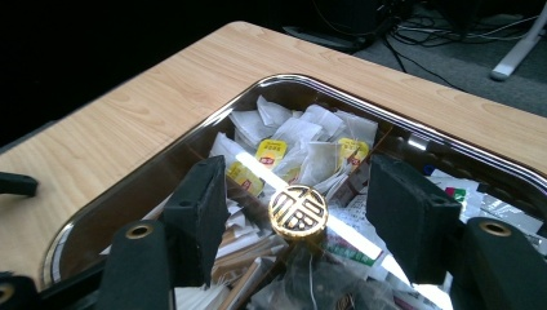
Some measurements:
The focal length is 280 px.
- How far away does the gold knob at [297, 211] sit from the point where this was shot? Round it.
- 0.16 m
- Of the surface at [462, 199] and the surface at [515, 16], which one is farther from the camera?
- the surface at [515, 16]
- Looking at this photo, what's the depth of the surface at [452, 159]? Round it.
- 0.21 m
- Give me the depth of the surface at [228, 277]. Round it.
- 0.16 m
- Can you tell if the surface at [79, 158] is closer to the camera than the surface at [253, 238]?
- no
